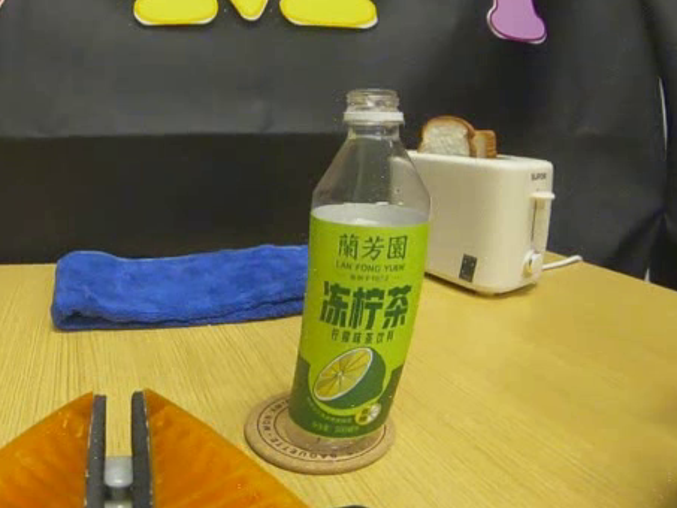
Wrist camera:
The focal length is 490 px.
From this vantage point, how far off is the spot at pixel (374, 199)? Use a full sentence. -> Measured from the camera, the spot at pixel (374, 199) is 0.214m away.
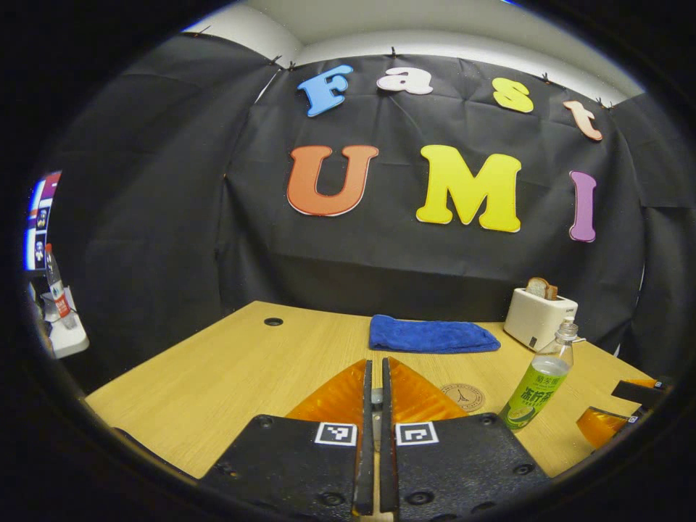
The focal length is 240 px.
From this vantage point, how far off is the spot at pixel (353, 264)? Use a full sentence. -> Measured from the camera, the spot at pixel (353, 264) is 0.694m away.
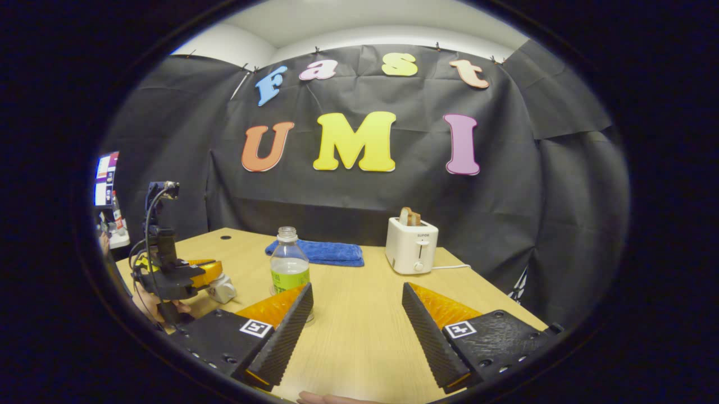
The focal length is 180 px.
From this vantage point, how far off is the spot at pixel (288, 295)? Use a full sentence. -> Measured from the camera, the spot at pixel (288, 295) is 0.115m away.
